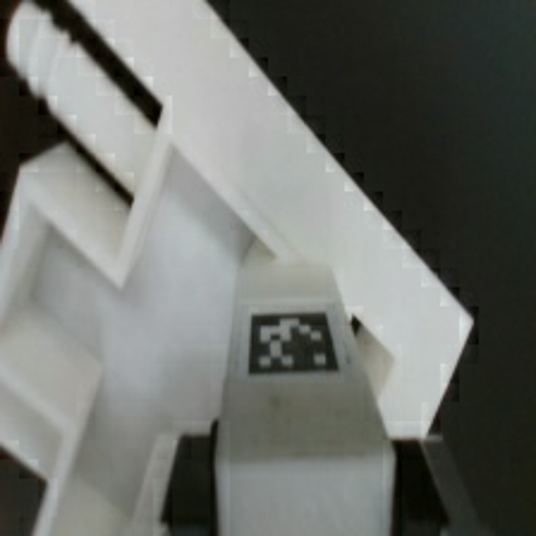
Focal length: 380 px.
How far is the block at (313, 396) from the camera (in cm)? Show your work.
Physical span ≈ 2.8 cm
Endpoints: (226, 396), (372, 396)
Span in the image = 372 - 226 = 146 px
Distance = focal length × physical span / span in the image = 380 × 2.8 / 146 = 7.3 cm
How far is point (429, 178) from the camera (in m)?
0.152
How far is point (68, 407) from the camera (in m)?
0.132
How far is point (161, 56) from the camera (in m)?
0.111
